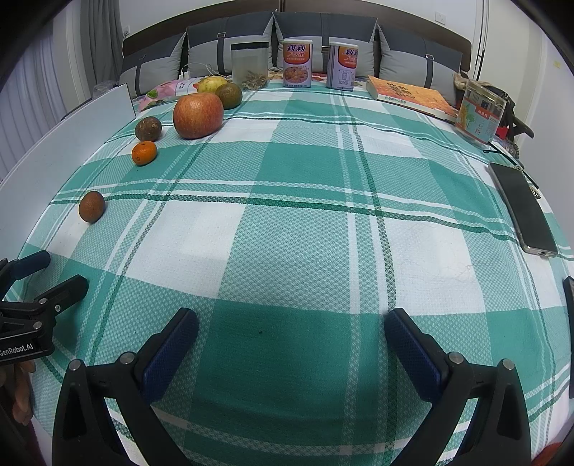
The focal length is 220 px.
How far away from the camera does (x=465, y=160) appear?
0.756 feet

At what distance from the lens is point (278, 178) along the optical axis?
0.18 meters

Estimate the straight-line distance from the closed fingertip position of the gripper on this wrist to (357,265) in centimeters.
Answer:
4.7

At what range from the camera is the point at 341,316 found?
11.2 cm

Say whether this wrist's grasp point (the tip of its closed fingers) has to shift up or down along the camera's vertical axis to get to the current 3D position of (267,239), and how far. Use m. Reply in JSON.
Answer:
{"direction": "up", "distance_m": 0.041}

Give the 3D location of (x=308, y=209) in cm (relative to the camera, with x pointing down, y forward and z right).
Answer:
(-2.7, 16.0, 1.3)

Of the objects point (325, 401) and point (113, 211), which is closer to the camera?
point (325, 401)

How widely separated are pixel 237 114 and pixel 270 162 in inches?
6.37

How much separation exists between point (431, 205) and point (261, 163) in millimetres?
163

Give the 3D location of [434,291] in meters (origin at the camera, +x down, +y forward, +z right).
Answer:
(0.029, 0.118, 0.093)

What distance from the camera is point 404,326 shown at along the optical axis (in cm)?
8.8

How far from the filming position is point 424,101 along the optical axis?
0.35 metres

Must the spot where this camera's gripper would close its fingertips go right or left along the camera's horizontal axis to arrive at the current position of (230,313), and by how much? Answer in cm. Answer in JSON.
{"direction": "left", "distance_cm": 3.4}

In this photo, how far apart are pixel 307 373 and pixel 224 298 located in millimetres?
60

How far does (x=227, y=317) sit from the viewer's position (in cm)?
11.1

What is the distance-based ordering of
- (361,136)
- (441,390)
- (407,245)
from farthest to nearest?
1. (361,136)
2. (407,245)
3. (441,390)

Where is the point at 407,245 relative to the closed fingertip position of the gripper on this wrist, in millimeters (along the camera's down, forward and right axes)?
(-37, 10, 81)

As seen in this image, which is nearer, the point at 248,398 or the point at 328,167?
the point at 248,398

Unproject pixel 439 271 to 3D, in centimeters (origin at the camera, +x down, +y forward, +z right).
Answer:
(1.8, 12.7, 10.2)

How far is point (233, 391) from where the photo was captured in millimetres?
88

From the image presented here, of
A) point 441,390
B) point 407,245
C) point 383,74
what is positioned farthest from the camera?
point 383,74

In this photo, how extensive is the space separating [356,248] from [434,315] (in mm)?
68

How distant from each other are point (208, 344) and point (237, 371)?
21 mm

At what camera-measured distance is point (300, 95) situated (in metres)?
0.35

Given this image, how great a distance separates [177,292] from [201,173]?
12.2 cm

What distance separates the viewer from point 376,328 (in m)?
0.11

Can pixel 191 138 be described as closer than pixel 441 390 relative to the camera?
No
